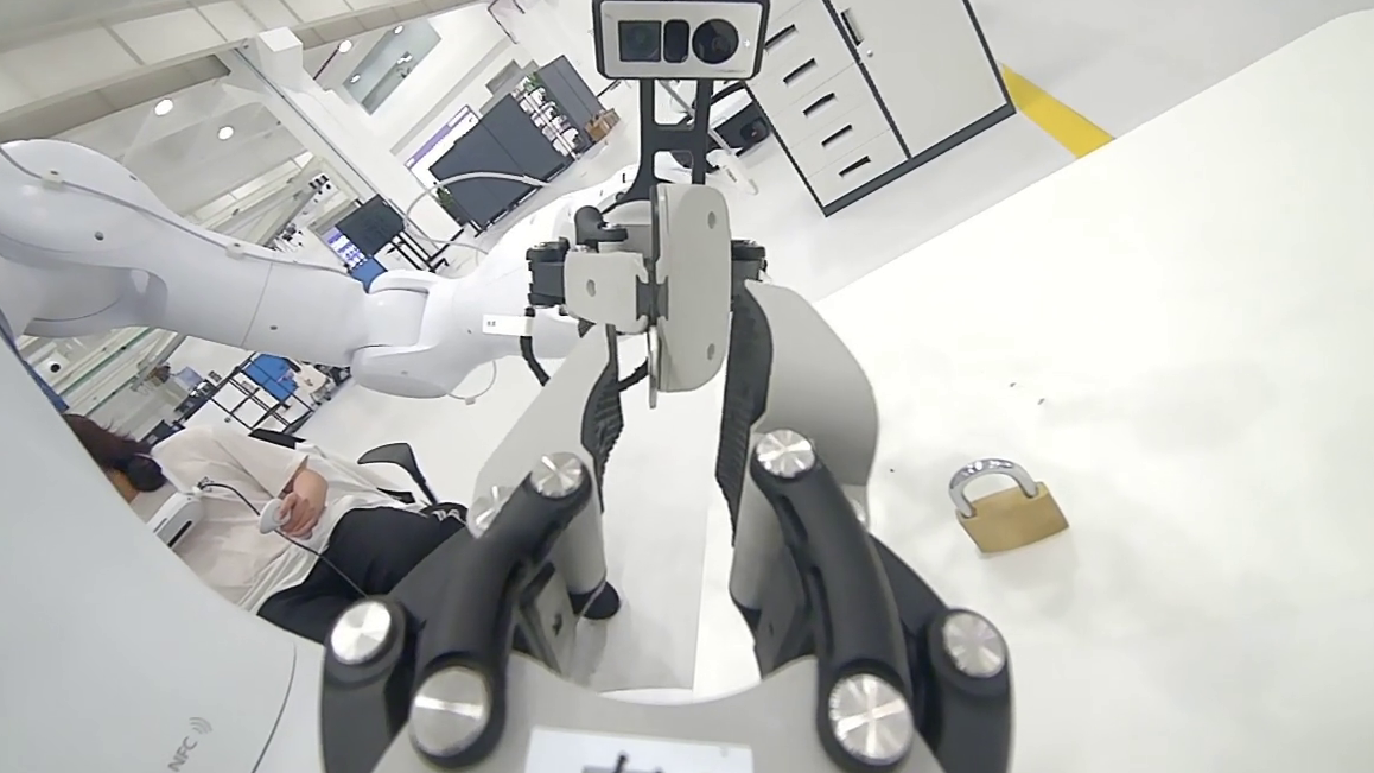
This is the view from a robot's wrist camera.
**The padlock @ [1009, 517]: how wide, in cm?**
4.5 cm

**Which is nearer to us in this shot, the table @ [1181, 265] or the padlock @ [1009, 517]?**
The padlock

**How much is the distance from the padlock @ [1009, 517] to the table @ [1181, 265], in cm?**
20.1 cm

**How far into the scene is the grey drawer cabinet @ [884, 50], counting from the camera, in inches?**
79.5 in

